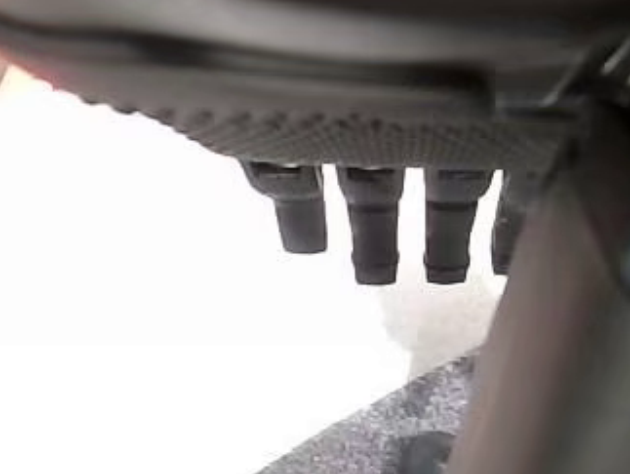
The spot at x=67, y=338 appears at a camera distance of 56 centimeters.
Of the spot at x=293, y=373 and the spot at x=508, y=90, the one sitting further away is the spot at x=293, y=373.
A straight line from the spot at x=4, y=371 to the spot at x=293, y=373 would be 26 centimeters long.
